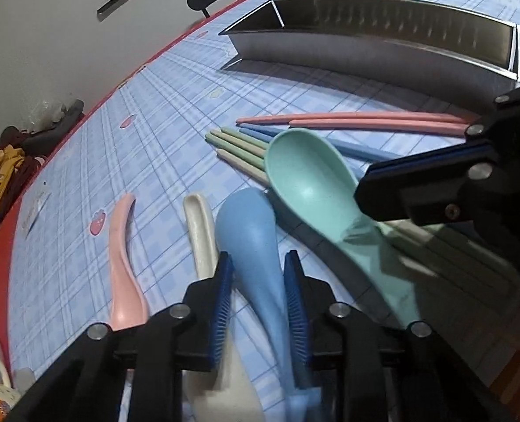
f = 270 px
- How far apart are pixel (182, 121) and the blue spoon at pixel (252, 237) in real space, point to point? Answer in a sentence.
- Taking depth into account, pixel (182, 121) and the blue spoon at pixel (252, 237) are 17.4 centimetres apart.
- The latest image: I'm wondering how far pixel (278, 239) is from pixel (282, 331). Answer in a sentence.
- The direct distance between pixel (282, 331) and pixel (278, 239) works out to 5.1 centimetres.
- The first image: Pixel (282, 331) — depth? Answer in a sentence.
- The photo places pixel (282, 331) at a depth of 10.8 centimetres.
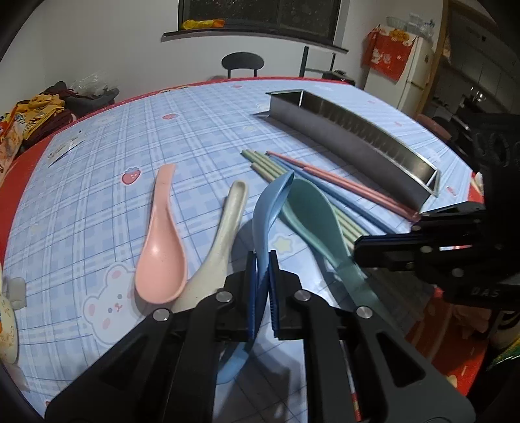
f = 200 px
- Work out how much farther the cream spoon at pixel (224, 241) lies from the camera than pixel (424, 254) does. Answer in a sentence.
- The range offset of the cream spoon at pixel (224, 241) beyond pixel (424, 254) is 6.1 centimetres.
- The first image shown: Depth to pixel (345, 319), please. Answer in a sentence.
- The z-distance from the camera to pixel (345, 319) is 7.4 centimetres.
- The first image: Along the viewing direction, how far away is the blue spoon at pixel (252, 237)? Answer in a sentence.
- Measured from the camera, the blue spoon at pixel (252, 237) is 12.5 centimetres away.
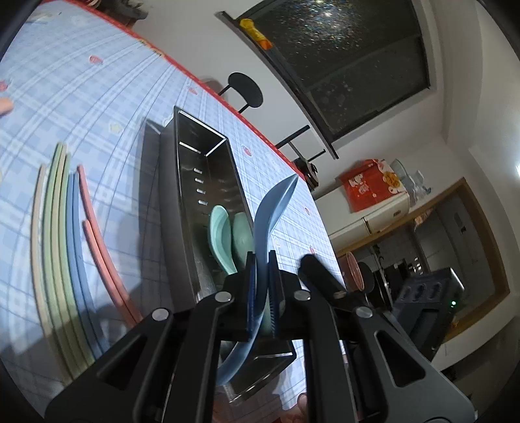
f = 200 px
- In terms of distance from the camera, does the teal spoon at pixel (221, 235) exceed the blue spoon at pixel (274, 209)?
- Yes
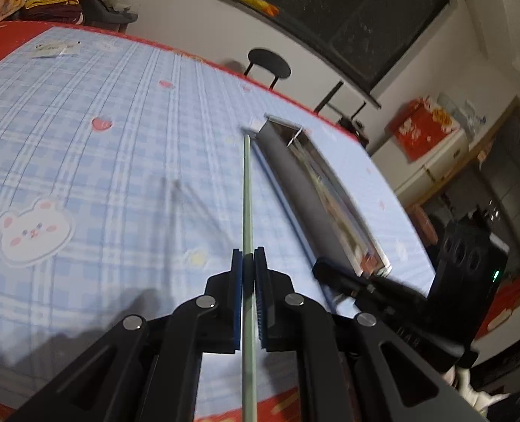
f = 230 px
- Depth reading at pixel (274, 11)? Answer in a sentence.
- The distance from the camera to pixel (274, 11) is 89.3 centimetres.
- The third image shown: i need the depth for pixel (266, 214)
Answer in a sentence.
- The camera sees pixel (266, 214) at a depth of 12.3 centimetres.
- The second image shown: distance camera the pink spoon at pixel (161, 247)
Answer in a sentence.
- From the look of it, the pink spoon at pixel (161, 247) is 12.6 centimetres from the camera.
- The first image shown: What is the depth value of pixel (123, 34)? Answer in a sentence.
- Pixel (123, 34) sits 87.0 centimetres from the camera.
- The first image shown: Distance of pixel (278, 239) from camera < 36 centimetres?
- Yes
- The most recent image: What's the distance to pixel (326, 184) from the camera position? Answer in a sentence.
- The distance from the camera to pixel (326, 184) is 35.5 centimetres.
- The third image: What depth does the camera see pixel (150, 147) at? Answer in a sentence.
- Pixel (150, 147) is at a depth of 19.0 centimetres.
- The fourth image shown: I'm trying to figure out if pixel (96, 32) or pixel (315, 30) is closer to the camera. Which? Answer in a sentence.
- In the comparison between pixel (96, 32) and pixel (315, 30), the closer to the camera is pixel (96, 32).
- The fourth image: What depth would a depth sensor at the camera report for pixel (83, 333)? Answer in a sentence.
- The depth of pixel (83, 333) is 9.8 centimetres.
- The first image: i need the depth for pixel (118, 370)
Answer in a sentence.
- The range from the camera to pixel (118, 370) is 6.1 centimetres.
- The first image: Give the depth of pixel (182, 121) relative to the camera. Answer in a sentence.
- The distance from the camera to pixel (182, 121) is 24.8 centimetres.
